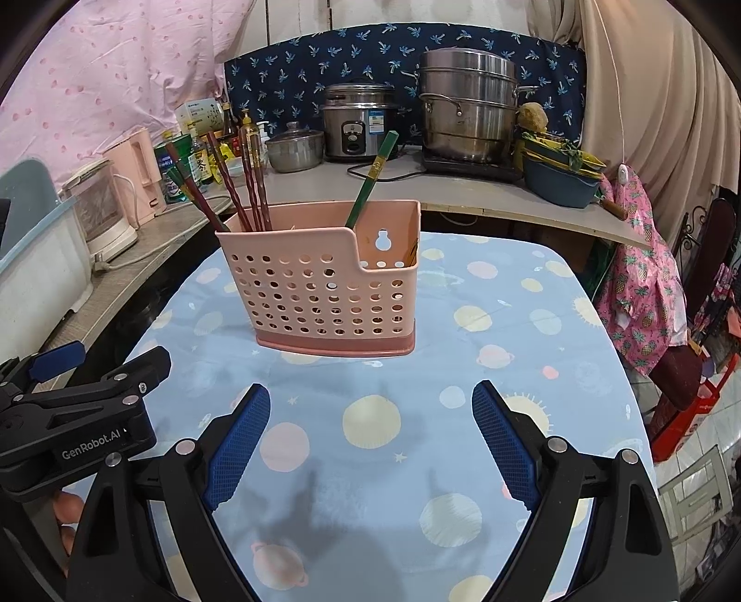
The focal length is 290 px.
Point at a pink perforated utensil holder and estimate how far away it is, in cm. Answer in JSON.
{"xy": [323, 287], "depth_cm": 25.1}
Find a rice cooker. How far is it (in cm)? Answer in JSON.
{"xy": [359, 111], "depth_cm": 67.9}
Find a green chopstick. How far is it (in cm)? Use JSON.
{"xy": [392, 136], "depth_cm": 17.3}
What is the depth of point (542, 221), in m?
0.514
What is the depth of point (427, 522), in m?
0.175
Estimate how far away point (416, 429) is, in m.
0.237
